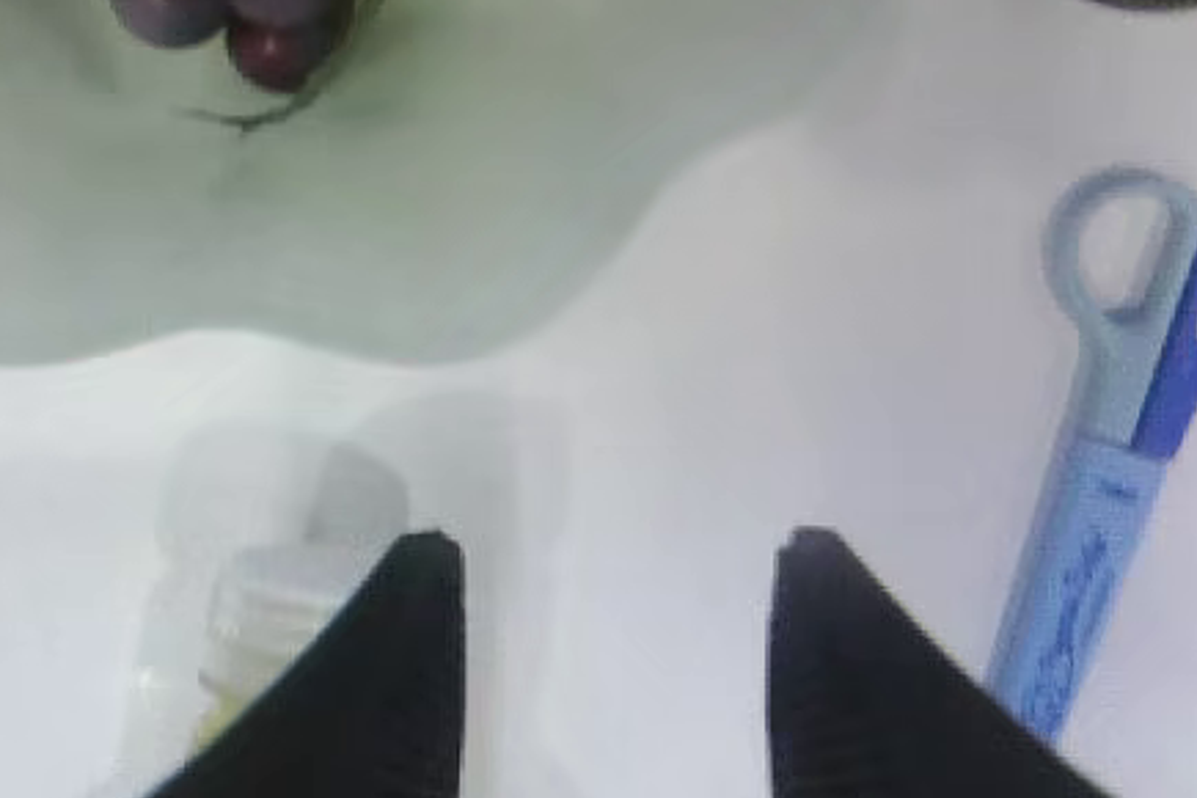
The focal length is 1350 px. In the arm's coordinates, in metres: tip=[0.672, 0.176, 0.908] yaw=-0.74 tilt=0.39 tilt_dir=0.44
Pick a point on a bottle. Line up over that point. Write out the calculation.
Bottle: at (268, 576)
Spot straight below the gripper: (498, 432)
Gap right in the image ~ -0.038 m
Gap up in the image ~ -0.017 m
Image right, in the arm's axes = (cos(yaw), sin(yaw)) = (cos(-0.74), sin(-0.74)) = (0.738, -0.674)
Image up, in the arm's axes = (-sin(yaw), cos(yaw)) = (0.674, 0.738)
Move = gap right * image right + gap up * image up = -0.038 * (0.738, -0.674) + (-0.017) * (0.674, 0.738) = (-0.040, 0.013) m
New position = tip + move = (0.672, 0.176) + (-0.040, 0.013) = (0.632, 0.189) m
Distance to move = sqrt((-0.040)**2 + 0.013**2) = 0.042 m
Lined up to begin with (within 0.02 m)? 0.042 >= 0.02, so no
